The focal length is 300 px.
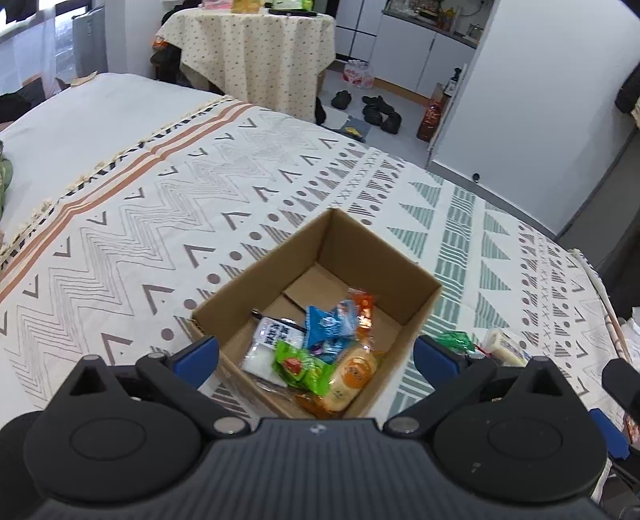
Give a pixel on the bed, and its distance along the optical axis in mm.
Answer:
[159, 192], 432 mm

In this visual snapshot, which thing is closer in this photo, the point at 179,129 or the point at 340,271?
the point at 340,271

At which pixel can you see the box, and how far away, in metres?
[383, 256], 0.311 metres

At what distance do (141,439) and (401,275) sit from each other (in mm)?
291

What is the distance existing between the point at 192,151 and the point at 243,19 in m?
0.439

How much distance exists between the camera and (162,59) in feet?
3.223

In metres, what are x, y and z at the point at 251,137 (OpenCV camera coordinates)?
(-0.140, -0.278, 0.585)

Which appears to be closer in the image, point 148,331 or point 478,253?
point 148,331

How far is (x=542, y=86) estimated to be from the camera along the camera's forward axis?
0.875m

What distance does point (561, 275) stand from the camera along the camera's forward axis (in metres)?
0.478

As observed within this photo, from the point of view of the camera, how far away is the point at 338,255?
1.162 feet

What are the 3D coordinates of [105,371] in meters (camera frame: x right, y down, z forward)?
(-0.065, 0.032, 0.070)

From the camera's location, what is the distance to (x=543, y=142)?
105.5 cm

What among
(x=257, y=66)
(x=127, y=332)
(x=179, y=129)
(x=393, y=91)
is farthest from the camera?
(x=393, y=91)

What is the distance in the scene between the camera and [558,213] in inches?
48.71

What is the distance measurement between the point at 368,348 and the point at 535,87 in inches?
57.07

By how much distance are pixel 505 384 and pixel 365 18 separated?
329.3cm

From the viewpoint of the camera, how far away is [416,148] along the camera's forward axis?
5.304 ft

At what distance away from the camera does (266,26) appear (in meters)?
0.605
